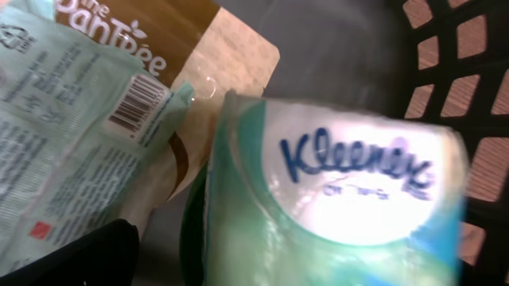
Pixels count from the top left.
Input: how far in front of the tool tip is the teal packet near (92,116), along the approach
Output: 28 millimeters.
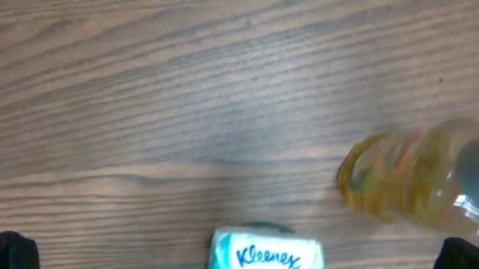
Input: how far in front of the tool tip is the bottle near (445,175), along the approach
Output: 70 millimeters.
